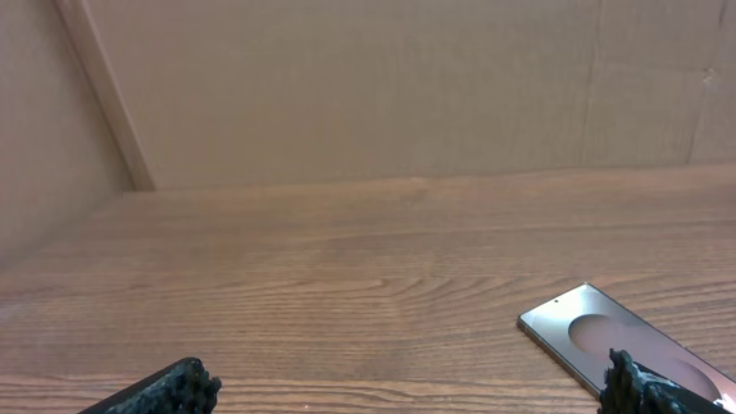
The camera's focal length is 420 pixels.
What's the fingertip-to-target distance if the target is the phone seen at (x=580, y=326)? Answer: 260mm, roughly.
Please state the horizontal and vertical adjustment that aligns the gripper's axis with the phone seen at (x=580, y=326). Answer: You'd move 129mm to the right and 133mm down.
